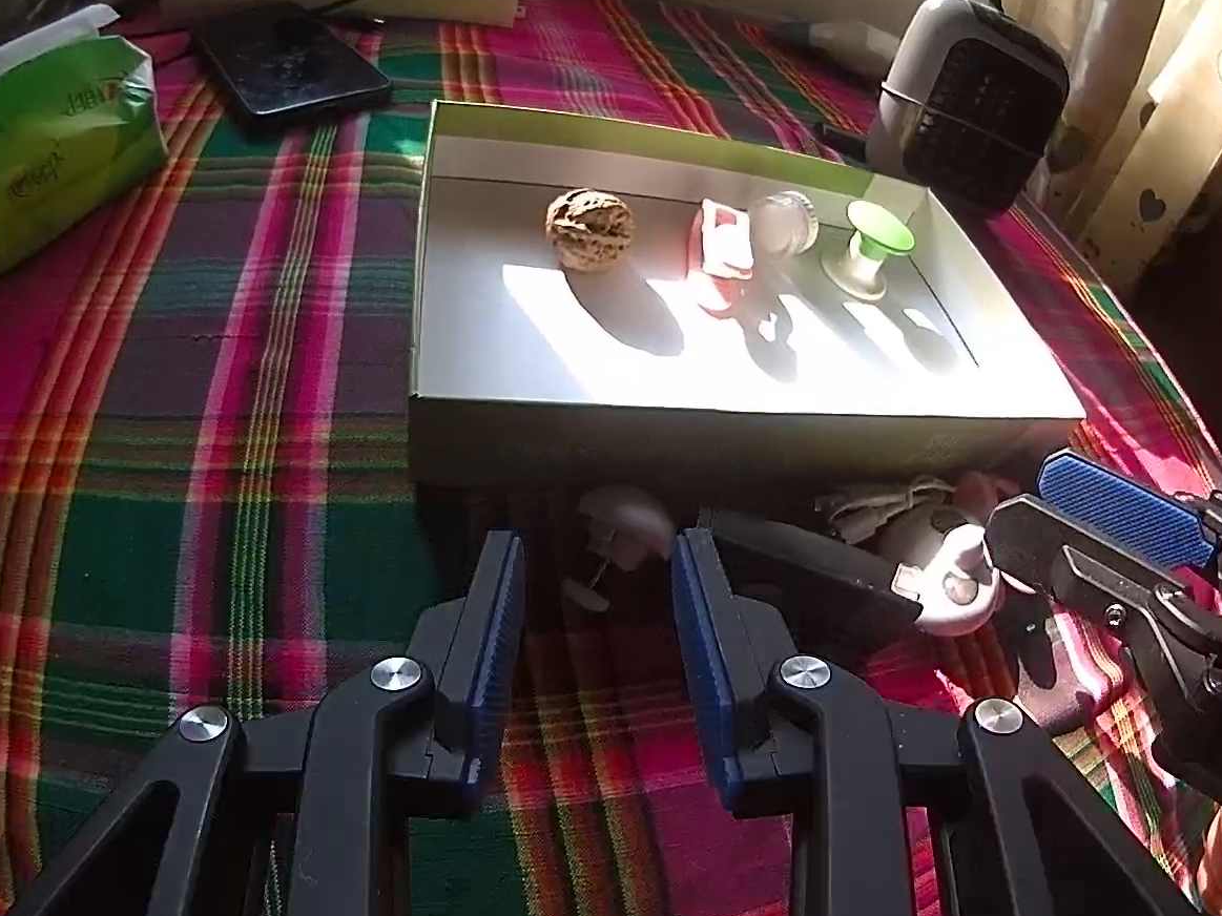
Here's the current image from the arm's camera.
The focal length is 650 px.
1. Teleop here, how wide is the walnut so I can set the jaws? Round it. Tell me briefly.
The walnut: about 3 centimetres.
2. What depth would a depth sensor at the camera report for the green tissue pack? Round it. Answer in a sentence.
It's about 18 centimetres away.
3. Which is the far one, the walnut or the black phone? Answer in a sentence.
It's the black phone.
